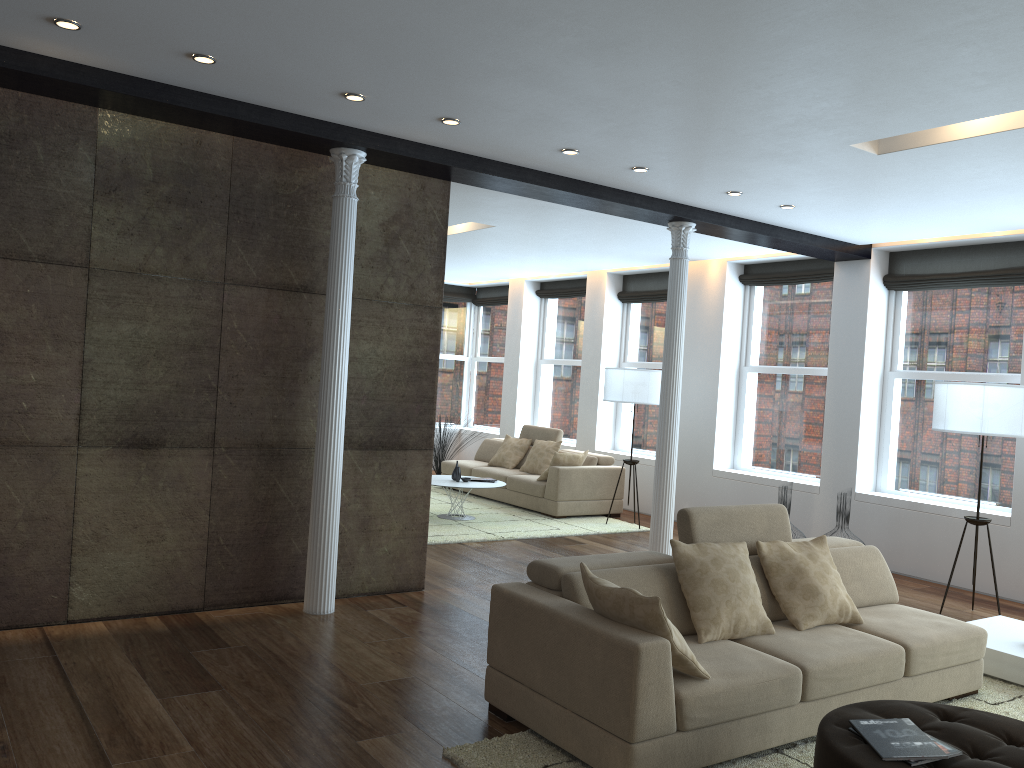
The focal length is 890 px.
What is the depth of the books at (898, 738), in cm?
309.0
